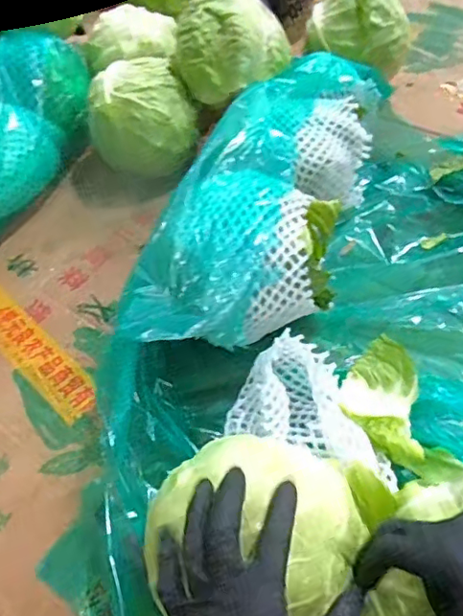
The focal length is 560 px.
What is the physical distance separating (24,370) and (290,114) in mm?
400

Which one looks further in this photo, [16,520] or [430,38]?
[430,38]

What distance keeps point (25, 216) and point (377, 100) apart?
49.0cm

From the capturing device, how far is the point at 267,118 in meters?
0.600

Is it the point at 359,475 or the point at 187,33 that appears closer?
the point at 359,475

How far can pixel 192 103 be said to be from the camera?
2.339ft

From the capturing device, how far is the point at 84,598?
46.8 cm

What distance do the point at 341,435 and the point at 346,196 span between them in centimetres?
31.9

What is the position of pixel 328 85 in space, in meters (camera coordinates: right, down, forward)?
(0.114, -0.261, 0.650)

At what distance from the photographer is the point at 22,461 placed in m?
0.543

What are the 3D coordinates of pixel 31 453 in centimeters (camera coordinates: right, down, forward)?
(-19.5, 14.2, 54.7)

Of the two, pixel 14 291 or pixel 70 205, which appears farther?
pixel 70 205

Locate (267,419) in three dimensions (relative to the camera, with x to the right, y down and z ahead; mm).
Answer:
(32, 96, 483)

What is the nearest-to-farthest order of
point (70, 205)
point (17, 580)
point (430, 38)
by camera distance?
1. point (17, 580)
2. point (70, 205)
3. point (430, 38)

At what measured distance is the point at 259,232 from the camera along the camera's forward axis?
50.5cm

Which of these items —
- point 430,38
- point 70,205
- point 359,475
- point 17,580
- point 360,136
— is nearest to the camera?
point 359,475

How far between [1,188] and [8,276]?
105mm

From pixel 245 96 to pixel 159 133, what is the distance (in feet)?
0.430

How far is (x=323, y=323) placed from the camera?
0.605m

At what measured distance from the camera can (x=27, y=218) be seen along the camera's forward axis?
0.722m

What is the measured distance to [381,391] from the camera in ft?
1.787

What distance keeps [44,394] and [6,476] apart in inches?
3.38

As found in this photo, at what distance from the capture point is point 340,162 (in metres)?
0.634
